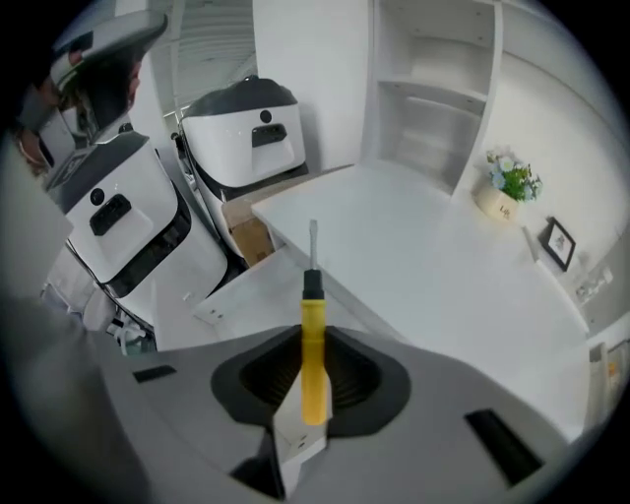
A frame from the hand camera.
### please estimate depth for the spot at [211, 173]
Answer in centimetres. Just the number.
50.2

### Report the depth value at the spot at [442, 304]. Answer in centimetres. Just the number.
13.8

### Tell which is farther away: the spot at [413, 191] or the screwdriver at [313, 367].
spot at [413, 191]

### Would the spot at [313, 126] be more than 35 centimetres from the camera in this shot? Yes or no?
yes

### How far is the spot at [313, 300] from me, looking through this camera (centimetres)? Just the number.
10.3

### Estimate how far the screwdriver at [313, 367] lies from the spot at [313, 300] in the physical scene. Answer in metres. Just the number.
0.052

